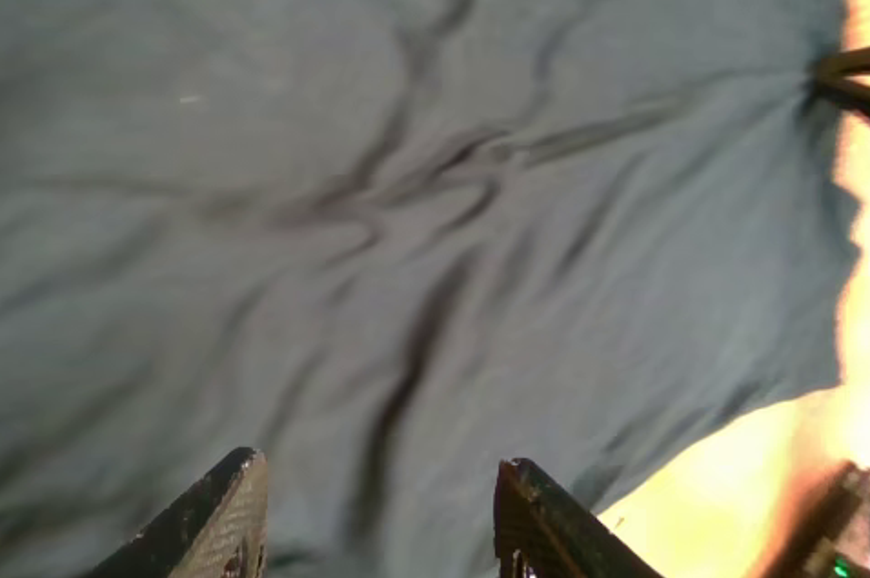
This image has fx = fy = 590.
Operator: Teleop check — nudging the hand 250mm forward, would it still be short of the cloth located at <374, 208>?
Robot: No
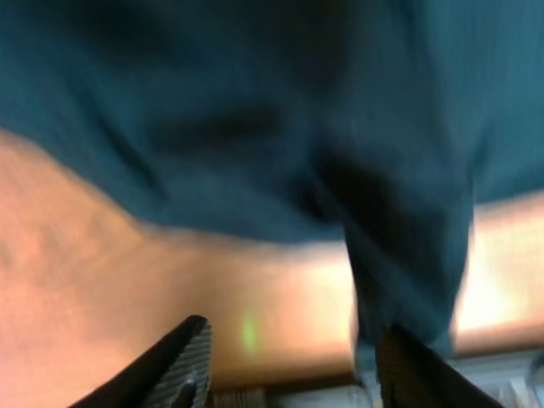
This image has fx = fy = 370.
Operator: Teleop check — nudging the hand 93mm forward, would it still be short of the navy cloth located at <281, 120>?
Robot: No
